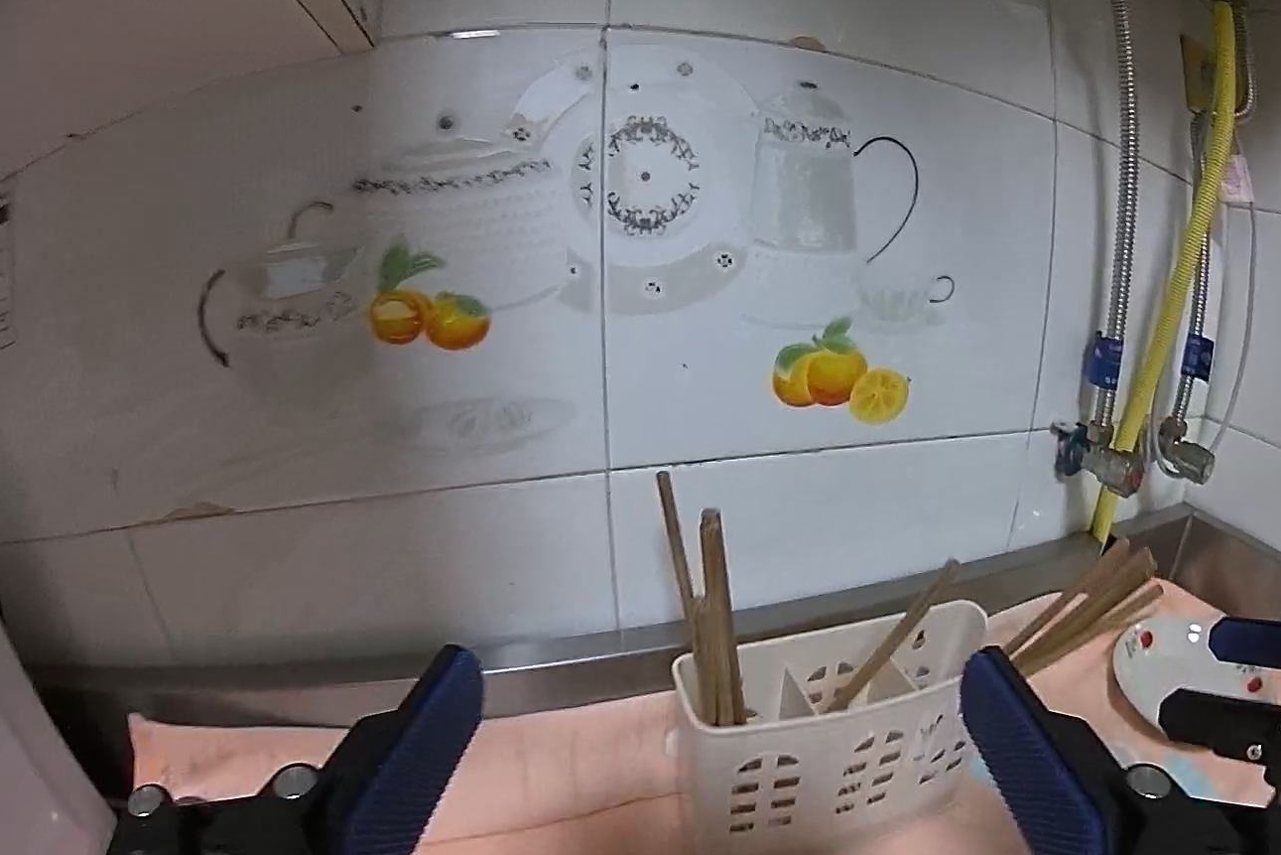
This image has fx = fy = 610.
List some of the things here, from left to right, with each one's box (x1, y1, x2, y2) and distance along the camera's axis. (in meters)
wooden chopstick: [700, 508, 746, 726]; 0.244 m
wooden chopstick: [1014, 549, 1156, 667]; 0.267 m
white plate: [1113, 616, 1276, 732]; 0.475 m

